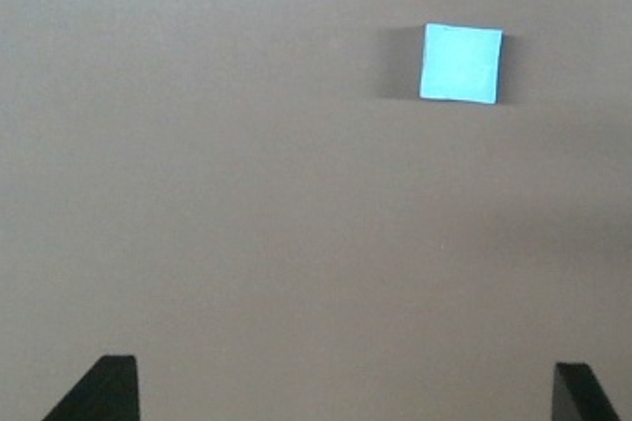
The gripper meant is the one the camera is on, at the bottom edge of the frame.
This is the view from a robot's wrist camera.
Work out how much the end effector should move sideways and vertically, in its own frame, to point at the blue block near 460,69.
2.6 in right and 3.2 in up

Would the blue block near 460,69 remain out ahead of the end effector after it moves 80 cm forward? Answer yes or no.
no

